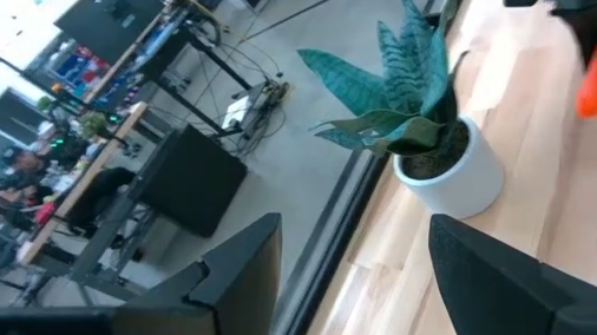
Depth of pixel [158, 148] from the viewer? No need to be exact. Roughly 254 cm from the viewpoint.
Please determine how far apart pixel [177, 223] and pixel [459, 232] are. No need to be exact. Roughly 264 cm in a straight line.
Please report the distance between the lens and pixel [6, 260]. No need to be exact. About 415 cm from the camera.
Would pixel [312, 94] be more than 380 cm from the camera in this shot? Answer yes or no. no
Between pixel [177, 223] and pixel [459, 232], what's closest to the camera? The closer one is pixel [459, 232].
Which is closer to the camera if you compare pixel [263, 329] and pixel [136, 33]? Closer: pixel [263, 329]
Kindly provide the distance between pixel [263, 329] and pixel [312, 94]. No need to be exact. Approximately 277 cm.
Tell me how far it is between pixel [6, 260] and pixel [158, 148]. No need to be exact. 288 cm
